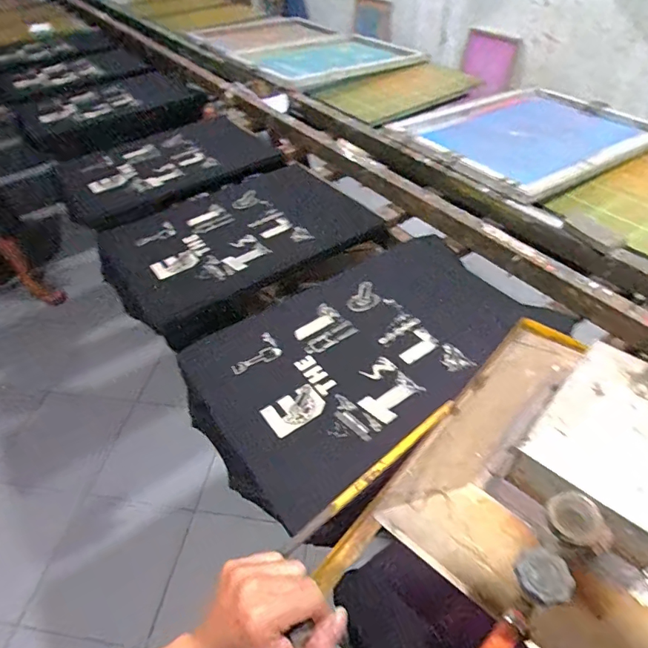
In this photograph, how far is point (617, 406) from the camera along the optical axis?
51.0cm

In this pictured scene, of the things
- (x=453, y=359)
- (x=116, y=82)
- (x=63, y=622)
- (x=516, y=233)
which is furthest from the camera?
(x=116, y=82)

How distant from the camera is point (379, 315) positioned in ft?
2.934

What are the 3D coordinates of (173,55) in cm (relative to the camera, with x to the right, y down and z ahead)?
(-61.1, -108.5, 186.3)

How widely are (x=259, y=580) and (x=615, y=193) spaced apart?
1.249m

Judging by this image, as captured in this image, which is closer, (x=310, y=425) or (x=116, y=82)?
(x=310, y=425)

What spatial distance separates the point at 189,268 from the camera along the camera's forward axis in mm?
1013

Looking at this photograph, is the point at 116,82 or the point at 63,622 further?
the point at 116,82

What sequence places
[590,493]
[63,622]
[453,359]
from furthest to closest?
1. [63,622]
2. [453,359]
3. [590,493]

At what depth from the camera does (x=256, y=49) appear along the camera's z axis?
79.11 inches

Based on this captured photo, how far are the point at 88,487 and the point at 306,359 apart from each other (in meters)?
1.471

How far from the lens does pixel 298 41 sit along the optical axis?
2.082 meters

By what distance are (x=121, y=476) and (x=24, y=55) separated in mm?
1902

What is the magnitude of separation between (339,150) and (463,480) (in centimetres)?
103.3

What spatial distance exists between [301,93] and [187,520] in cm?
156.3

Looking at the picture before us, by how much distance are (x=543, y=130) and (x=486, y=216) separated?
588 mm

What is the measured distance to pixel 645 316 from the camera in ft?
2.622

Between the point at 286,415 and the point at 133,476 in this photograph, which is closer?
the point at 286,415

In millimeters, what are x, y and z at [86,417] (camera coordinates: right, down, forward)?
(-984, 388, 1905)

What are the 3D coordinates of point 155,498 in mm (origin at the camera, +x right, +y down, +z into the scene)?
(-606, 627, 1653)

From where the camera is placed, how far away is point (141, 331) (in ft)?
6.802

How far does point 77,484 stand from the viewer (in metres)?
1.824

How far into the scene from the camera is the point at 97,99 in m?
1.791
